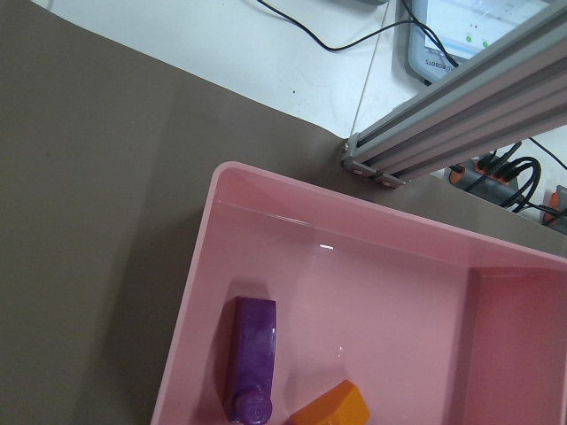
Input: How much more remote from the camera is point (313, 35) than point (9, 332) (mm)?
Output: Around 232 mm
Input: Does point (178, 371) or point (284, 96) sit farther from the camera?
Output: Point (284, 96)
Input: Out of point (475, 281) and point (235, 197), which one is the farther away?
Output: Point (475, 281)
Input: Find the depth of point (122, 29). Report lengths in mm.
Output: Around 476 mm
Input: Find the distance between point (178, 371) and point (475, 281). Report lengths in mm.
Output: Around 315 mm
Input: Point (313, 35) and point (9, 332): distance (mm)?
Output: Around 474 mm
